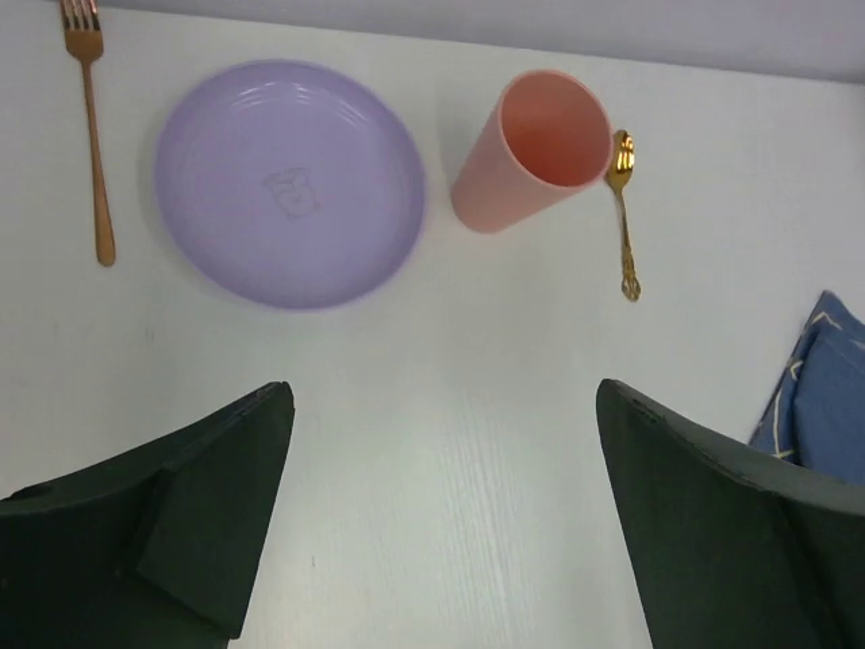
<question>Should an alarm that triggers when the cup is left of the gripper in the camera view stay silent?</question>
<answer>Yes.</answer>
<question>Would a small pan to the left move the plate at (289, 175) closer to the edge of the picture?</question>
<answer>No.</answer>
